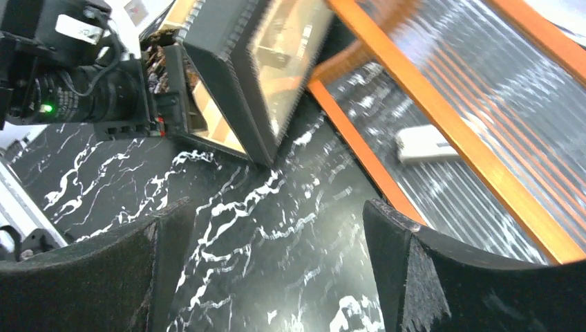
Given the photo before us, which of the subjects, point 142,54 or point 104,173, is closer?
point 142,54

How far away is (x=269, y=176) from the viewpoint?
437mm

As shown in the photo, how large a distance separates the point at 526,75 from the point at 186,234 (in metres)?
0.504

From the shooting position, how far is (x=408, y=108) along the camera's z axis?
436 mm

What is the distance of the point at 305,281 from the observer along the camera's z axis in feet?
1.269

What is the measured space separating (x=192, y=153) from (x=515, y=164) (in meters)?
0.456

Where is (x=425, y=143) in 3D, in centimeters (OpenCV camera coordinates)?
(16.4, -3.2, 37.2)

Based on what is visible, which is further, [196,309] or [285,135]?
[285,135]

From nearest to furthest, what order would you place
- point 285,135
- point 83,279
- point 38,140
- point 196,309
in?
point 83,279, point 196,309, point 285,135, point 38,140

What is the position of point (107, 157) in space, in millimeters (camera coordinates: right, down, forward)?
(-305, -19, 487)

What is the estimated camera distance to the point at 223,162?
454mm

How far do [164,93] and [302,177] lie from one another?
0.208m

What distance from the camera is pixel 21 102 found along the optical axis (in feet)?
0.747

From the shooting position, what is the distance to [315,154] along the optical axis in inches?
17.20

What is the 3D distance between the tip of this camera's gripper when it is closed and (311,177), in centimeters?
28.1

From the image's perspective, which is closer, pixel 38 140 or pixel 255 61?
pixel 255 61

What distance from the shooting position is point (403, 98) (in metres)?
0.442

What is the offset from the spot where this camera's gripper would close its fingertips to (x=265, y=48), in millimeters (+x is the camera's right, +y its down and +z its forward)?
(-15, -113, 86)

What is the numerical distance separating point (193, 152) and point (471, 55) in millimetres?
446

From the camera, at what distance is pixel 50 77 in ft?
0.780

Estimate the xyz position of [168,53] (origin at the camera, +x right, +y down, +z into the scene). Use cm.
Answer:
(-14.0, -13.0, 33.5)

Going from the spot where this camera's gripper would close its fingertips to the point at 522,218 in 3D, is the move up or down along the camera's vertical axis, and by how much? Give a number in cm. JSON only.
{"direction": "down", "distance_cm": 2.0}

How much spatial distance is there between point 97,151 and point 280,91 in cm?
35.4

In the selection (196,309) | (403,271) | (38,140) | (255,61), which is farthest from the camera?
(38,140)

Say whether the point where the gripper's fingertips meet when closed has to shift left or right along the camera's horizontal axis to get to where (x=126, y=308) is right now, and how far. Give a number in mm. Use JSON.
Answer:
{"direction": "left", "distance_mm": 41}

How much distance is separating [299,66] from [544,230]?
0.295 meters

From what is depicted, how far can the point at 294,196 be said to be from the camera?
42.3 centimetres
